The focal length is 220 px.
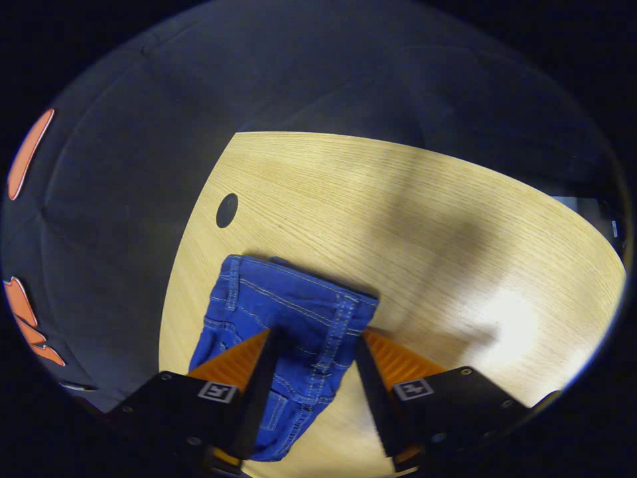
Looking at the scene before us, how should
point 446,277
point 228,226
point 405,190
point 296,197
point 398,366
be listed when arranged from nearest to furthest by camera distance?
1. point 398,366
2. point 446,277
3. point 405,190
4. point 296,197
5. point 228,226

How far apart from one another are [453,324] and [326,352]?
0.09m

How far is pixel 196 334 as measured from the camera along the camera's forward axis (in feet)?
0.88

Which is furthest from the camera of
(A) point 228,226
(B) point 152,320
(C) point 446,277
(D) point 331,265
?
(B) point 152,320

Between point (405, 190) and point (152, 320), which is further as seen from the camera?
point (152, 320)

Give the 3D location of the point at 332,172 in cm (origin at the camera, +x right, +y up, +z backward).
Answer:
(1.3, 6.9, -18.5)

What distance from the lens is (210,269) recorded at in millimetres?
275

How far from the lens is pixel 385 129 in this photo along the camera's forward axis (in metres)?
0.42

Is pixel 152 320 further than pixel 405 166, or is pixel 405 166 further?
pixel 152 320

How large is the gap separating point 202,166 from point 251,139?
0.12 metres

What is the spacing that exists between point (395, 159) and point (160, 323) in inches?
24.65

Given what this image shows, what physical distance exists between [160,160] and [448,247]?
1.343ft

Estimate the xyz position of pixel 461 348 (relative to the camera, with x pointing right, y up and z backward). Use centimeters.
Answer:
(8.7, -7.3, -9.0)

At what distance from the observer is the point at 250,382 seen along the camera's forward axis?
0.07m

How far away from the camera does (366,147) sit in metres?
0.17

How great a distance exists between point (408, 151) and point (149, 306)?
0.58 m

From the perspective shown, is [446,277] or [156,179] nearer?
[446,277]

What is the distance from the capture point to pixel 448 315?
102 millimetres

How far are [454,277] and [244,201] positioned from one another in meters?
0.25

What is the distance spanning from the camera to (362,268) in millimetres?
145

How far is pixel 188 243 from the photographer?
349 mm

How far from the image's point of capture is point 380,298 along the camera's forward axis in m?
0.13

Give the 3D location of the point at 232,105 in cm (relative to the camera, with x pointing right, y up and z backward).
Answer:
(-16.0, 29.2, -30.8)
